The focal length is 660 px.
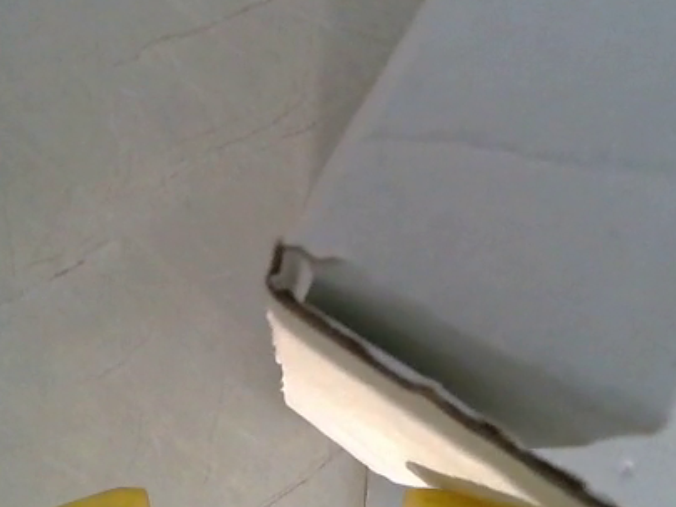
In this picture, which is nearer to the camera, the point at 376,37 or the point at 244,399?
the point at 244,399

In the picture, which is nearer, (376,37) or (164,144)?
(164,144)

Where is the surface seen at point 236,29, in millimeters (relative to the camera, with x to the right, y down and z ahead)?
(-28, -61, 179)

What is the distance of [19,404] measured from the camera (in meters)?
0.150

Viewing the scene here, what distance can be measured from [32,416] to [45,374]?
0.010m

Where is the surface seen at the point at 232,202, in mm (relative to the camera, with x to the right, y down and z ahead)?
(-28, -14, 174)

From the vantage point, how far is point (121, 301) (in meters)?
0.161

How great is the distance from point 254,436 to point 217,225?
57 millimetres

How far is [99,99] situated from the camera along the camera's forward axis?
0.163 m

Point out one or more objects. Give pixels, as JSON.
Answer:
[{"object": "paper box", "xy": [549, 294]}]

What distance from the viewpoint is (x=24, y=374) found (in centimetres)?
15.1

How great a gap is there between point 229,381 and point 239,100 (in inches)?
2.97

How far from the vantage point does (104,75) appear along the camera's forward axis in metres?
0.164

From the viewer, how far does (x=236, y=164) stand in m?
0.175

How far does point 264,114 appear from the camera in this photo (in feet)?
0.589

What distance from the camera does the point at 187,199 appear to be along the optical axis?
0.170 meters

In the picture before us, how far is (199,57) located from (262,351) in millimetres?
80
